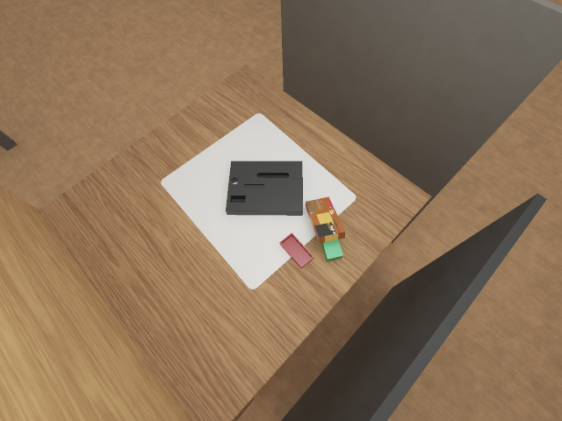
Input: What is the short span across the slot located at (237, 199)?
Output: roughly 2.1cm
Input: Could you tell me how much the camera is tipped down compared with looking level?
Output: roughly 65°
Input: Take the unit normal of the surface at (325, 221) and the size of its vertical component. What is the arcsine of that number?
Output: roughly 69°
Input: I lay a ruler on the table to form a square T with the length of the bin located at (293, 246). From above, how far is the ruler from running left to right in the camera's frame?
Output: roughly 36°
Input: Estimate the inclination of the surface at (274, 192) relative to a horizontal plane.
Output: roughly 0°
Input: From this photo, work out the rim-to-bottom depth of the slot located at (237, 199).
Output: roughly 2.1cm
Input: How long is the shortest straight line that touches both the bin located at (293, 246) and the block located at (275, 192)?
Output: roughly 5.7cm
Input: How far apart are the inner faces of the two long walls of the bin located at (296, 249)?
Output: roughly 3.7cm
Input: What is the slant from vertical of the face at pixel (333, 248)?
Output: roughly 90°
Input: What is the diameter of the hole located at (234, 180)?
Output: roughly 2.3cm
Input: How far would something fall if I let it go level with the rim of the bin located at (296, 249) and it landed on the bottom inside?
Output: roughly 1.2cm
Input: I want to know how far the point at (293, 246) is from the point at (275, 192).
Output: roughly 16.2cm
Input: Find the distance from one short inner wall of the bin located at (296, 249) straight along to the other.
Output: roughly 8.2cm
